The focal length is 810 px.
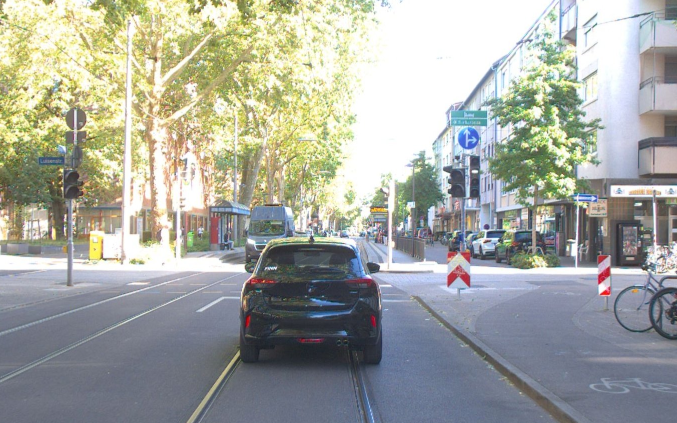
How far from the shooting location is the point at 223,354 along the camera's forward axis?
400 inches

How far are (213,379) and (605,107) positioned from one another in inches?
1348

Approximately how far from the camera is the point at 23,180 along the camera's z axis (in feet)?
155

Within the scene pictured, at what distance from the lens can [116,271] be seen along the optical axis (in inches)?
1176

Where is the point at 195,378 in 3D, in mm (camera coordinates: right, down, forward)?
(-1517, 1690, 8555)

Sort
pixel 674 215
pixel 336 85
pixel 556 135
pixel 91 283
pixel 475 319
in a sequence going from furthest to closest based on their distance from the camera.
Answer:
pixel 336 85, pixel 674 215, pixel 556 135, pixel 91 283, pixel 475 319

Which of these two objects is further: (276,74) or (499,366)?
(276,74)

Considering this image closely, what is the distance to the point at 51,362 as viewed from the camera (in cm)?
929

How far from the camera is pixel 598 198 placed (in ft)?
126

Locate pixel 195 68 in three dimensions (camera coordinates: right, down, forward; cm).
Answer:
(-769, -729, 4357)

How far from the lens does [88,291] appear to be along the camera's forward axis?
20.9 meters

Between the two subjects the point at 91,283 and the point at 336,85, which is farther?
the point at 336,85

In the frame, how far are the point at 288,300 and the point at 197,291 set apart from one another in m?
12.4

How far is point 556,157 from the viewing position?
3612 cm

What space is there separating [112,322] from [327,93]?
51.9m

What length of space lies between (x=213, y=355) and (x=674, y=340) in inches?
247

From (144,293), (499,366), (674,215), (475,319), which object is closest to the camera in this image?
(499,366)

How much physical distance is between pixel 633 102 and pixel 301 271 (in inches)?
1281

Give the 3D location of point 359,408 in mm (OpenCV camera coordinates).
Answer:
(184, 1652, 7081)

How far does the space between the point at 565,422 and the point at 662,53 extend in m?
35.0

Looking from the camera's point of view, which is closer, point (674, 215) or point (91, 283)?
point (91, 283)

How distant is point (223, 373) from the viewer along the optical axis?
8765 millimetres

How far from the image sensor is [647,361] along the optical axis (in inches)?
361
